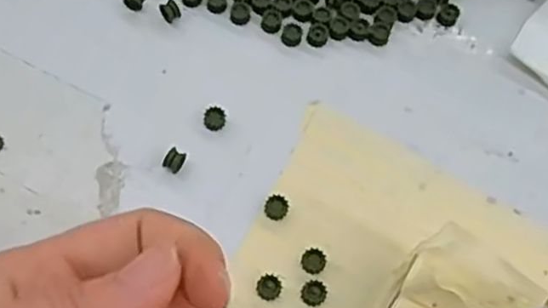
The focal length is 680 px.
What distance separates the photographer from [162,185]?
10.20 inches

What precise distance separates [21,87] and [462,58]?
183 millimetres

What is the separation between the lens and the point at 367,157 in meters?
0.272

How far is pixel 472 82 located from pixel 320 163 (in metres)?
0.075

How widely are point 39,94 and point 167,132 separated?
2.15 inches

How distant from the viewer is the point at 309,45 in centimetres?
29.1

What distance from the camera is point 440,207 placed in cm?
26.6

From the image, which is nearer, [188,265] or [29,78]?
[188,265]

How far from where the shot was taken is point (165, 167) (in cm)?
26.1

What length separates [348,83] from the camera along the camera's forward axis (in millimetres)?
285

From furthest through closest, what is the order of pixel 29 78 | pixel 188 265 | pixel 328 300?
1. pixel 29 78
2. pixel 328 300
3. pixel 188 265

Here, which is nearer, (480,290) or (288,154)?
(480,290)

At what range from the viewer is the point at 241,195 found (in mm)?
260

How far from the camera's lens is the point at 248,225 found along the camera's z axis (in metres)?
0.256

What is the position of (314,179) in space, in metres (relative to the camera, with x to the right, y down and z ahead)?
(0.015, 0.010, 0.264)

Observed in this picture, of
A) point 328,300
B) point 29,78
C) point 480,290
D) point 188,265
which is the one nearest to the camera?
point 188,265

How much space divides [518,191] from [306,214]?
0.083 meters

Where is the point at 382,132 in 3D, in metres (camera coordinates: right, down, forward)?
(0.043, -0.009, 0.277)

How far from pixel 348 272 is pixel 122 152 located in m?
0.098

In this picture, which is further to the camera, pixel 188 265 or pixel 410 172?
pixel 410 172

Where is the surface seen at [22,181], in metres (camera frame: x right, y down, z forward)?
(-0.097, 0.011, 0.256)

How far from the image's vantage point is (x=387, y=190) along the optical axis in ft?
0.875

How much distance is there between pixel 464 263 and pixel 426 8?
0.126 metres
